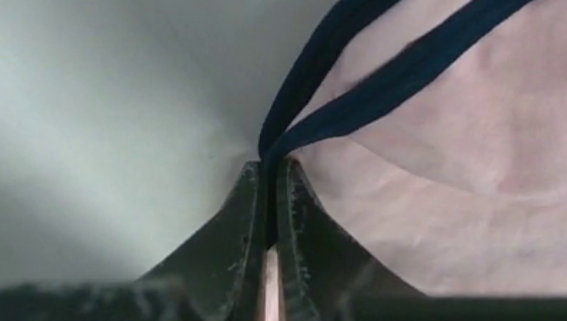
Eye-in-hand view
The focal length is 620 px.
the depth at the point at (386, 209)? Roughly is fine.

About 16 cm.

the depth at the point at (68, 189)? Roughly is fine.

About 18 cm.

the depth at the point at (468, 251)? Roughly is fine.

About 17 cm.

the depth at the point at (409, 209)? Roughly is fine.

About 16 cm.

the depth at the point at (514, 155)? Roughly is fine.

About 14 cm.

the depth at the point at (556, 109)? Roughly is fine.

About 14 cm.

